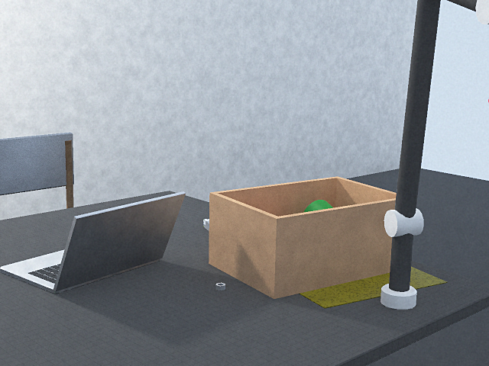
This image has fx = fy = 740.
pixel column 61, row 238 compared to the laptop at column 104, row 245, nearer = laptop at column 104, row 245
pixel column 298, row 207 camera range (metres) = 1.8
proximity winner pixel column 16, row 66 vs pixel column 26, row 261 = pixel column 26, row 261
